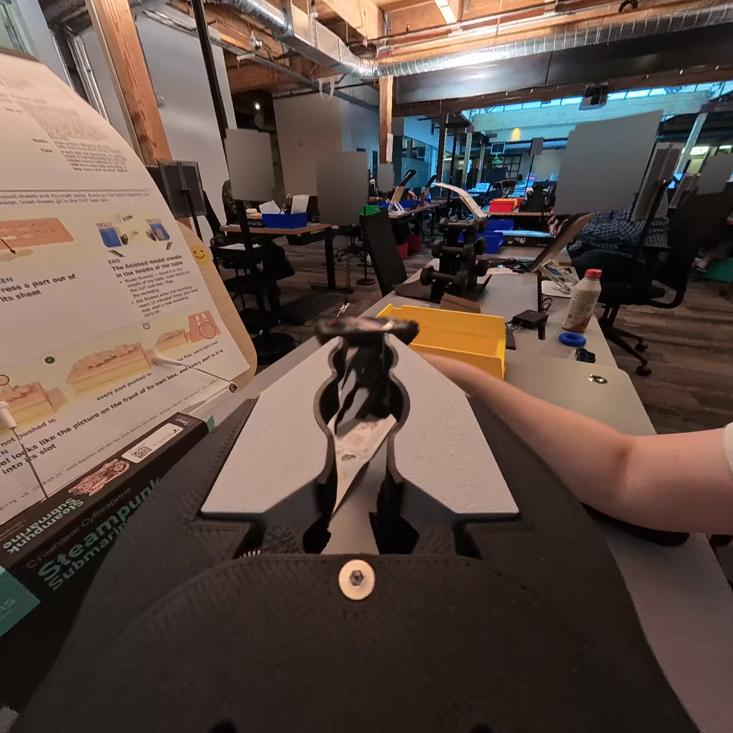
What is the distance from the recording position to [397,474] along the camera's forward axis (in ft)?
0.24

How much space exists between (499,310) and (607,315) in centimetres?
151.3

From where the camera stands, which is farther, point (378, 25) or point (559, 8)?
point (378, 25)

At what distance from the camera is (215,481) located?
0.07 meters

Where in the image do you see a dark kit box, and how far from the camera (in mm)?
(99, 496), 227 mm

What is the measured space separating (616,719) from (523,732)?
1.2 centimetres

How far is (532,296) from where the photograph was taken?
49.67 inches

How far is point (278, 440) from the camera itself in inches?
3.19

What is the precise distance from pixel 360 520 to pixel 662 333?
3.25 meters

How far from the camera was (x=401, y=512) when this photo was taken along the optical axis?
0.254 ft

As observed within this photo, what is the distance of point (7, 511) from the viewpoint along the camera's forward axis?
239 mm

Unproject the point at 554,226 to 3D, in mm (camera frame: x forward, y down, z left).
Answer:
(2134, -968, -1302)

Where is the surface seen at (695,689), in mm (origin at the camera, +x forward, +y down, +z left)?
(258, 270, -275)

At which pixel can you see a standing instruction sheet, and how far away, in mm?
(79, 297), 296 mm

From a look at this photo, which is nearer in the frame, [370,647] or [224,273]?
[370,647]

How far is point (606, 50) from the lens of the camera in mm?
4175

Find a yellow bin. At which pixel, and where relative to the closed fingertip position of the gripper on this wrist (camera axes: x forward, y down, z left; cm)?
(448, 333), offset (61.8, -6.8, -20.6)

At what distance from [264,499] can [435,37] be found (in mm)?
6945

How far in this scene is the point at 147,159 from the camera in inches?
92.76
